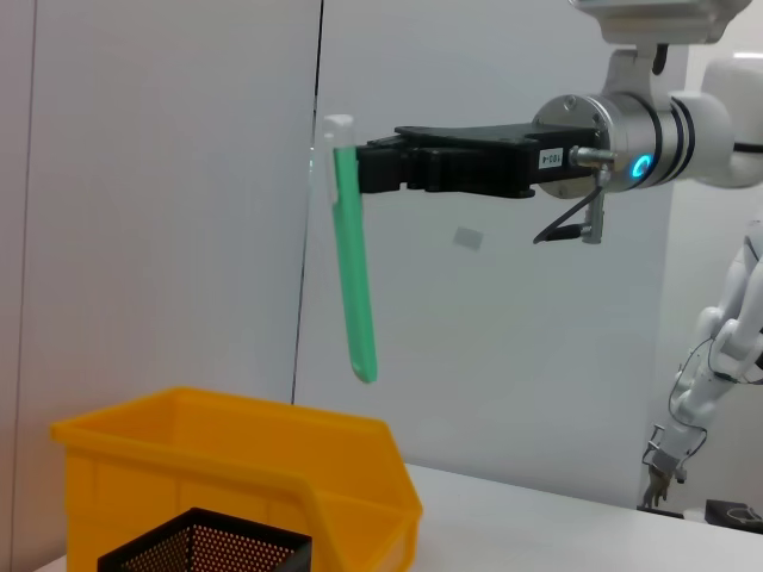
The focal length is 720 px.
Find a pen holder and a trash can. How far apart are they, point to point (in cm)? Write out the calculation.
Pen holder: pixel (209, 542), depth: about 38.0 cm
Trash can: pixel (240, 471), depth: about 42.3 cm
Gap in the image plane: about 2.7 cm
Depth gap = 42.3 - 38.0 = 4.3 cm
Straight-line distance = sqrt(gap in the image plane^2 + depth gap^2) = sqrt(2.7^2 + 4.3^2) = 5.1 cm
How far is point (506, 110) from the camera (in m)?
0.78
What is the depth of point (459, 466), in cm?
81.6
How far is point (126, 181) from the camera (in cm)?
58.0
